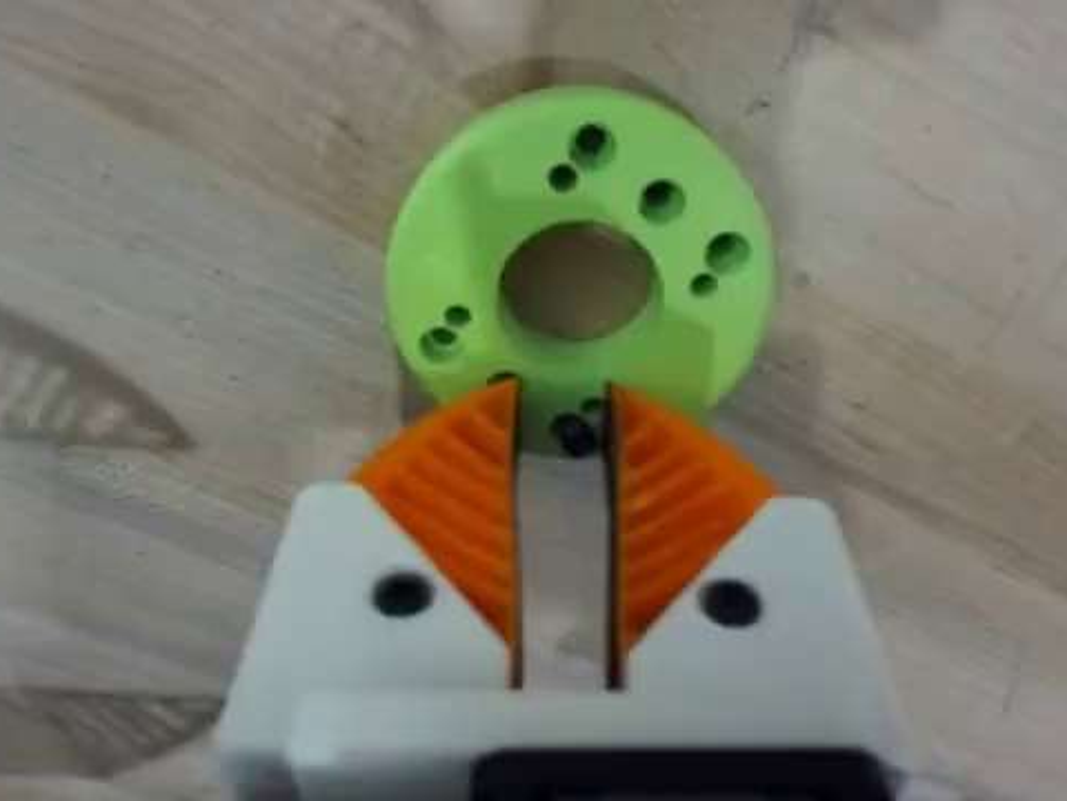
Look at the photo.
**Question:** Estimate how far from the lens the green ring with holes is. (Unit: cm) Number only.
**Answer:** 17.1

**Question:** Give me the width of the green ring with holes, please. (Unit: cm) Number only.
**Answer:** 8.6

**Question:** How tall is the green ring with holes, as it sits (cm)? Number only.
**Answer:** 2.1

